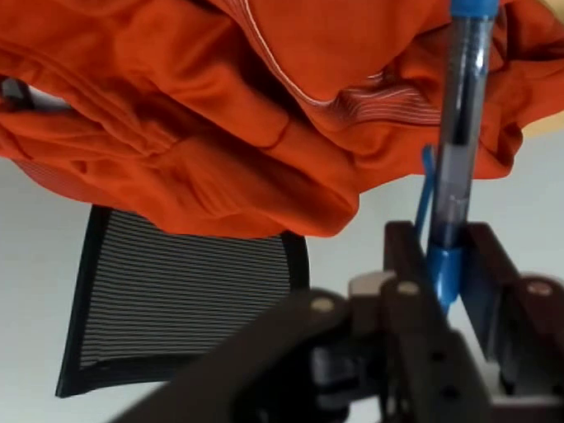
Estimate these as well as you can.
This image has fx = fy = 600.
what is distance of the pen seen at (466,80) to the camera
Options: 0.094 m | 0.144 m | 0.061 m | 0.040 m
0.144 m
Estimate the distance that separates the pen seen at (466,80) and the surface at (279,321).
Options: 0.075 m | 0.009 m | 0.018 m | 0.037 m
0.075 m
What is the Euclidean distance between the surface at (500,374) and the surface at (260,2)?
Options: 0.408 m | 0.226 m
0.226 m
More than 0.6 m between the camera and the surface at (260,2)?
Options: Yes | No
No
